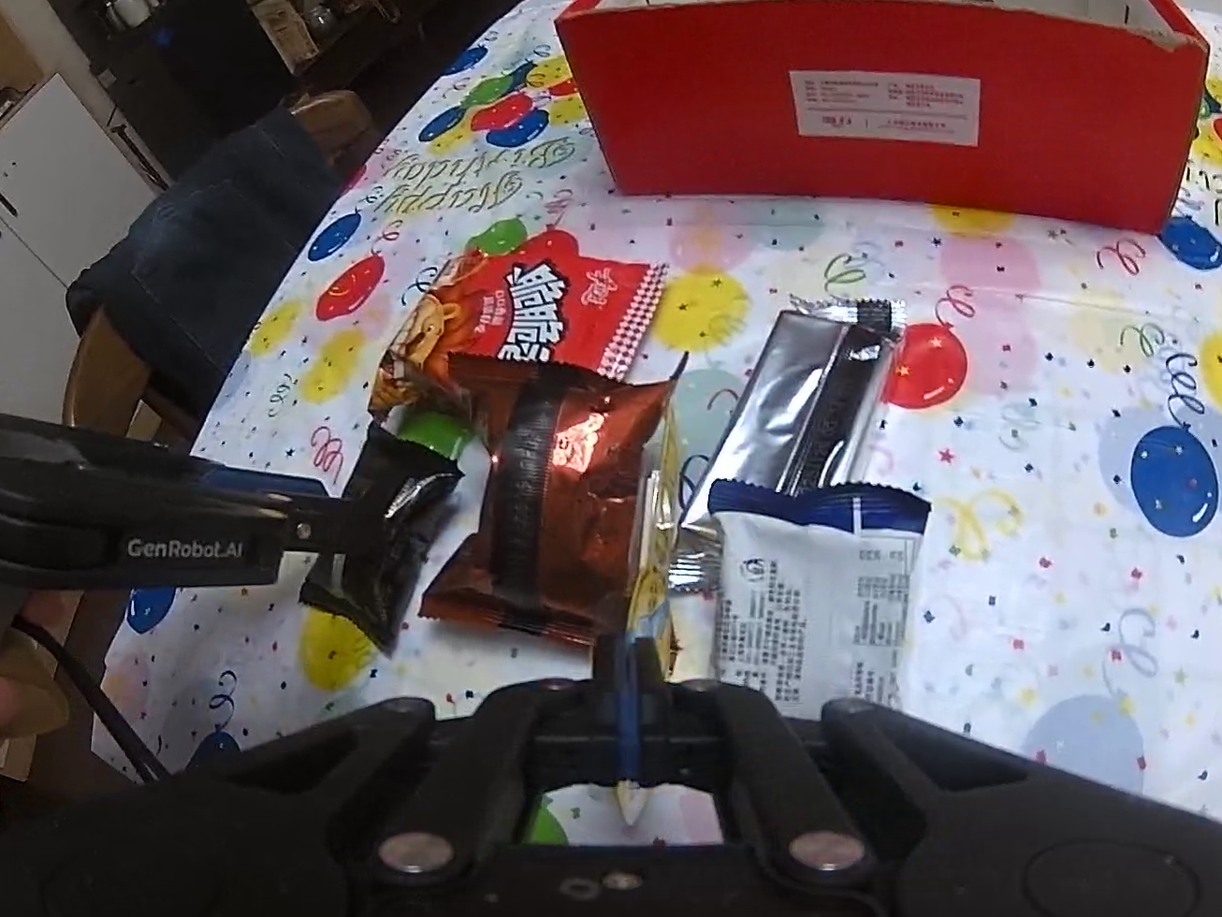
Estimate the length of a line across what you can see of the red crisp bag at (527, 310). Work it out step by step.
Physical size ≈ 11.3 cm
Edge pixels: (400, 328), (661, 293)
Size in pixels = √((661 - 400)² + (328 - 293)²) = 263 px
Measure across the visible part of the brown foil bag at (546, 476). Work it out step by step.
Physical size ≈ 8.7 cm
Edge pixels: (524, 631), (562, 365)
Size in pixels = √((562 - 524)² + (631 - 365)²) = 269 px
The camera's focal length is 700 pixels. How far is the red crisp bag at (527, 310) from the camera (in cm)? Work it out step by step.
Distance from the camera = focal length · physical size / size in pixels = 700 · 11.3 / 263 = 30.1 cm
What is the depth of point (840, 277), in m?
0.279
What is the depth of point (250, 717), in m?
0.253
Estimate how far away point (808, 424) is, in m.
0.224
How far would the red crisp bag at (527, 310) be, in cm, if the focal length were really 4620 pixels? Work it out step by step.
Distance from the camera = focal length · physical size / size in pixels = 4620 · 11.3 / 263 = 198.5 cm
